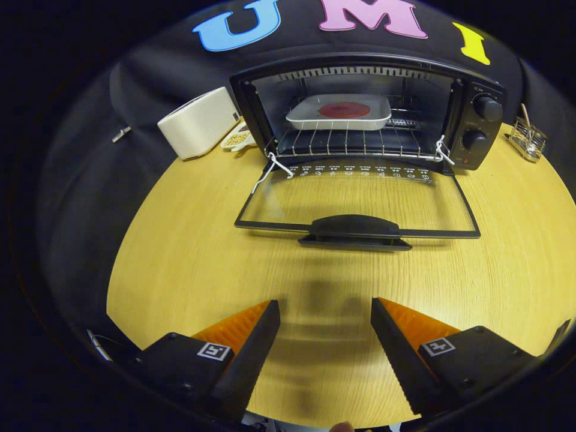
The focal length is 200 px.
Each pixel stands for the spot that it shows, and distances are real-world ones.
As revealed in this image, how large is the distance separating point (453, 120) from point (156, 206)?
60.7 centimetres

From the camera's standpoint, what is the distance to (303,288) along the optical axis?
7.85 inches

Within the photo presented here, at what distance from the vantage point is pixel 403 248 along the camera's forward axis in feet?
0.568

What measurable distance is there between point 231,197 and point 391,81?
41.0 centimetres

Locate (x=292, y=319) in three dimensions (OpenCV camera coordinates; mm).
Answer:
(0, 125, 182)

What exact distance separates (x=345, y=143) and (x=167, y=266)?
363 mm

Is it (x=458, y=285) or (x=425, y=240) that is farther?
(x=425, y=240)

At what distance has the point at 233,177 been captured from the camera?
0.360m

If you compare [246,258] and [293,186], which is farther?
[293,186]

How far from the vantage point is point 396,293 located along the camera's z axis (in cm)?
16.2

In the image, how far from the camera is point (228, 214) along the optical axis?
0.993 ft

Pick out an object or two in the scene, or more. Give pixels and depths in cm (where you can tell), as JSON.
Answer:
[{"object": "black toaster oven", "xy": [480, 129]}, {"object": "small wire holder", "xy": [527, 139]}, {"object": "cream boxy appliance", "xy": [198, 123], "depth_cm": 39.3}]

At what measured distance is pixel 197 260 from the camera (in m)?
0.271

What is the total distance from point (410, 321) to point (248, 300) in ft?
0.587

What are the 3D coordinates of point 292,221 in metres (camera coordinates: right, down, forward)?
(0.006, 0.008, 0.255)

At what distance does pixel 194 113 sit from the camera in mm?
369

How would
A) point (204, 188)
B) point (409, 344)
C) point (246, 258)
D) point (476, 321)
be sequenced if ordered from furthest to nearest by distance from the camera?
point (204, 188) > point (246, 258) > point (476, 321) > point (409, 344)

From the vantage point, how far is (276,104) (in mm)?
256
